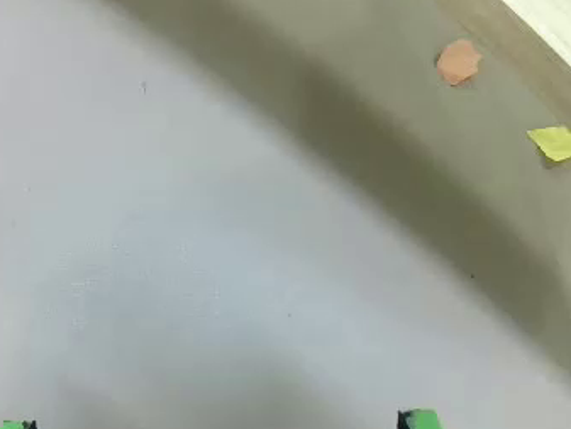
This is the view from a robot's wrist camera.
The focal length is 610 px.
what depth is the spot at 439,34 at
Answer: about 289 millimeters
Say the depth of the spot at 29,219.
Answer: about 230 millimeters
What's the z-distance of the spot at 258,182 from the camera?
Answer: about 255 millimeters
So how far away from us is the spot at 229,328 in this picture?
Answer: about 242 millimeters
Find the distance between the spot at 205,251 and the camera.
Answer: about 245 millimeters
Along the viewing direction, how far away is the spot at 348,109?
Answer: about 270 millimeters
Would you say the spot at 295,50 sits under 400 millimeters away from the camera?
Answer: yes
